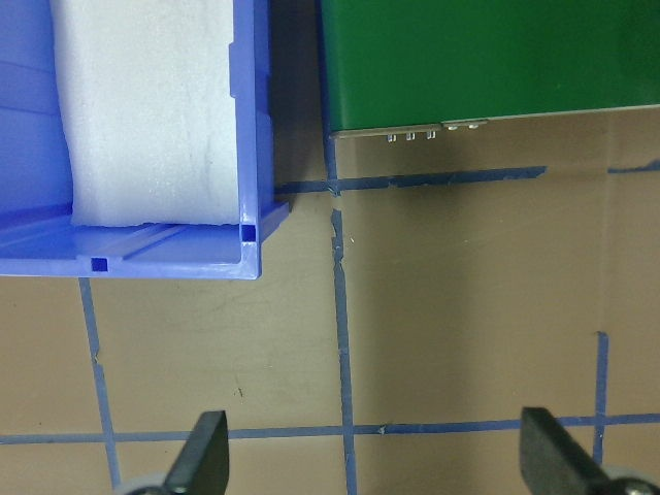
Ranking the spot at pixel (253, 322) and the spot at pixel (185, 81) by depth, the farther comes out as the spot at pixel (253, 322).
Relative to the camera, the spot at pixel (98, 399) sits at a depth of 18.7 inches.
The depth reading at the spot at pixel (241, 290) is 17.6 inches.
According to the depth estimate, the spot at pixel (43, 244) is 13.3 inches from the camera.
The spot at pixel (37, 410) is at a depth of 18.9 inches.
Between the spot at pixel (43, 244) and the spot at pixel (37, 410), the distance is 9.3 inches.
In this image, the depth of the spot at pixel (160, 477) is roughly 19.2 inches.
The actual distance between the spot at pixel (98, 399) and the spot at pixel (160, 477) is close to 4.0 inches.
